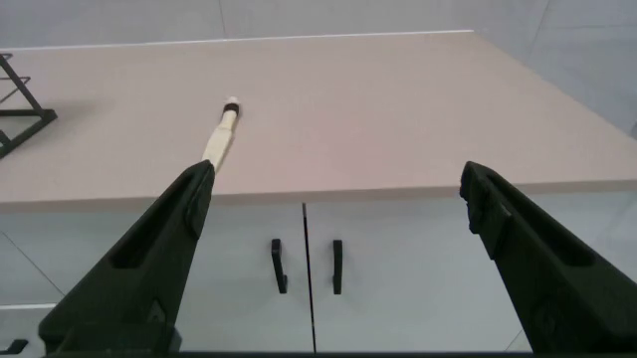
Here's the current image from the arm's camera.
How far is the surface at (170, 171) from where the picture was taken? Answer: Approximately 38.5 cm.
